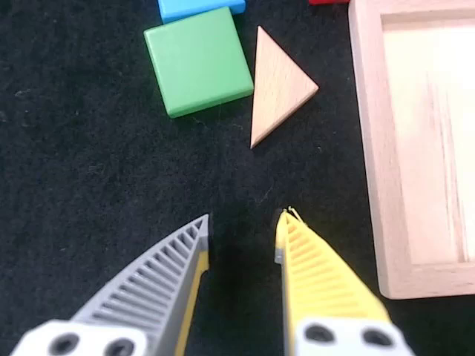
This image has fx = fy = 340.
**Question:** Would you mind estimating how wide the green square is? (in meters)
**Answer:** 0.035 metres

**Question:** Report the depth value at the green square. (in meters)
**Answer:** 0.131 metres

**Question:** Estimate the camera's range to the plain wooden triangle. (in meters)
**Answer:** 0.131 metres

